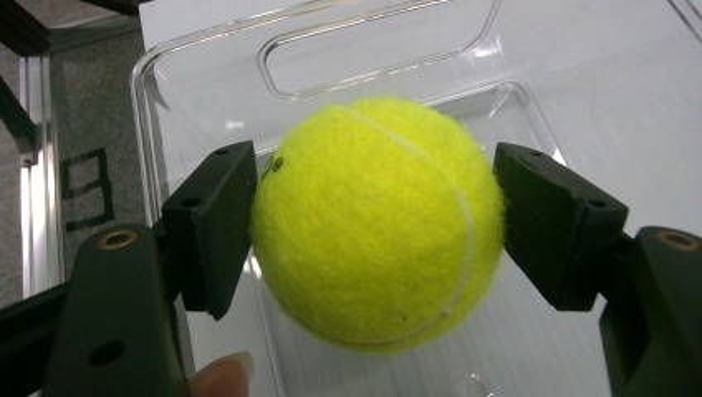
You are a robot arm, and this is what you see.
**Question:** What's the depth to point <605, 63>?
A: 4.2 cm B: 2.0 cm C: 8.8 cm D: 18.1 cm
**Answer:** D

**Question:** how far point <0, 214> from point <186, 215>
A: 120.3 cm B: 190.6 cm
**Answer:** A

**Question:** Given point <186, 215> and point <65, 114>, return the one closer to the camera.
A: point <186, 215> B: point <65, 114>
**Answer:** A

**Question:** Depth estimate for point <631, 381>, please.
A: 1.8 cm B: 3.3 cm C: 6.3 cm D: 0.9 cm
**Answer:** C

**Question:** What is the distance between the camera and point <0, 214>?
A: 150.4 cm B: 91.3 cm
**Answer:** B

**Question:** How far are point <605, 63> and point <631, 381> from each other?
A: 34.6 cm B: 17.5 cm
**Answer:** B

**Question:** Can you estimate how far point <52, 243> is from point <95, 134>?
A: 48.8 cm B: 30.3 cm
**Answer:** B

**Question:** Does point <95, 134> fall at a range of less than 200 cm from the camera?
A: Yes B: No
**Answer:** A

